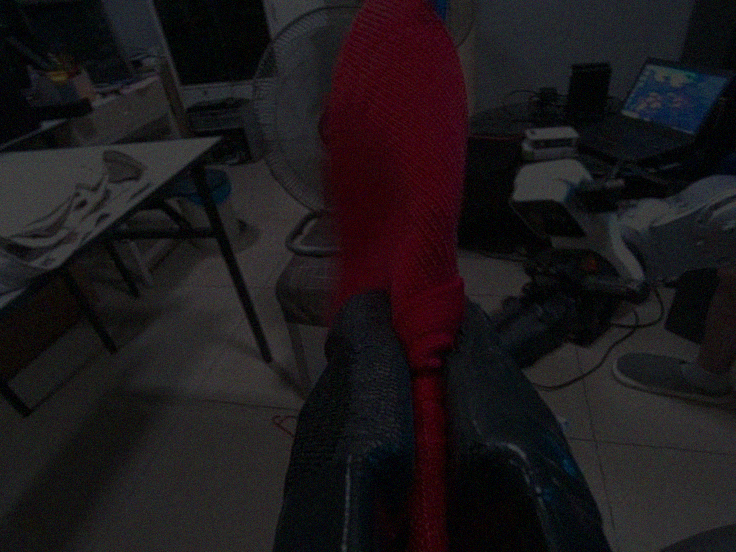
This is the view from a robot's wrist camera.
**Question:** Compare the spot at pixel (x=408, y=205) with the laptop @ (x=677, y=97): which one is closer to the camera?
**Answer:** the spot at pixel (x=408, y=205)

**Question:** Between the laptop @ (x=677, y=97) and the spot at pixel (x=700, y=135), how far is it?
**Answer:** 10.3 centimeters

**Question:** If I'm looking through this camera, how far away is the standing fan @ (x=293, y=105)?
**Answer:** 112.7 centimeters

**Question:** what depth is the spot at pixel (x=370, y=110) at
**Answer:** 9.3 centimeters

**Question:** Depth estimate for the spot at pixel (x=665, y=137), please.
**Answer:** 108.5 centimeters

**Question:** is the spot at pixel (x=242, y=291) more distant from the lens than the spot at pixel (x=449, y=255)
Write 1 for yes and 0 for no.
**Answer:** 1

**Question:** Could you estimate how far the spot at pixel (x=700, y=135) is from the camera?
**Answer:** 102.9 centimeters

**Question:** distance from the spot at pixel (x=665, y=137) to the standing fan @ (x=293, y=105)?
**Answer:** 88.5 centimeters

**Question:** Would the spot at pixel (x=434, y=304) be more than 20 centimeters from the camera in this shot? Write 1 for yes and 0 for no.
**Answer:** 0

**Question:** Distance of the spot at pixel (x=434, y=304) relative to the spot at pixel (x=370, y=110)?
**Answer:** 4.5 centimeters

